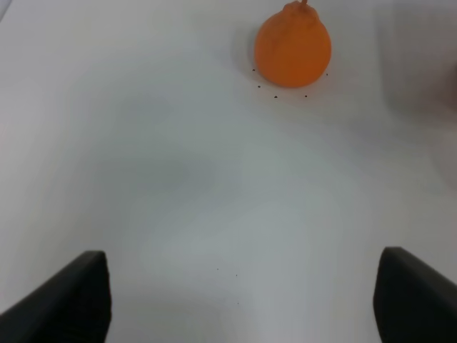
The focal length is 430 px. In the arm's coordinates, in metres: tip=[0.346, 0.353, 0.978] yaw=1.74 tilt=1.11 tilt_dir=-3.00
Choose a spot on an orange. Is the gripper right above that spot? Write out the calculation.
Orange: pixel (293, 48)
Where the gripper would land: below the picture
Offset right in the picture: about 0.067 m
Offset up in the picture: about 0.314 m
Picture right, in the arm's axes = (cos(yaw), sin(yaw)) = (cos(1.74), sin(1.74)) = (-0.168, 0.986)
Picture up, in the arm's axes = (-sin(yaw), cos(yaw)) = (-0.986, -0.168)
Move = offset right * picture right + offset up * picture up = 0.067 * (-0.168, 0.986) + 0.314 * (-0.986, -0.168) = (-0.321, 0.013) m
Goal = tip + move = (0.346, 0.353) + (-0.321, 0.013) = (0.025, 0.366) m
Length of the move = sqrt((-0.321)^2 + 0.013^2) = 0.321 m
Lined up (within 0.02 m)? 0.321 >= 0.02, so no
